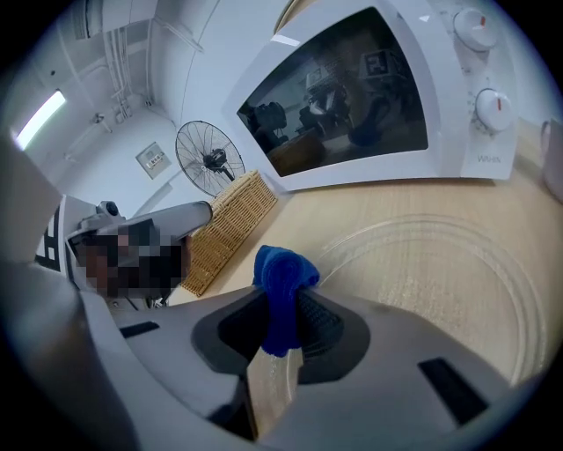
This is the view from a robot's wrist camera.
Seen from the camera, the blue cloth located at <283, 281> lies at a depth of 9 cm.
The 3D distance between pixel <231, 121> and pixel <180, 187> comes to 275 cm.
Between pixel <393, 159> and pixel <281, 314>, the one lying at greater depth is pixel <393, 159>.
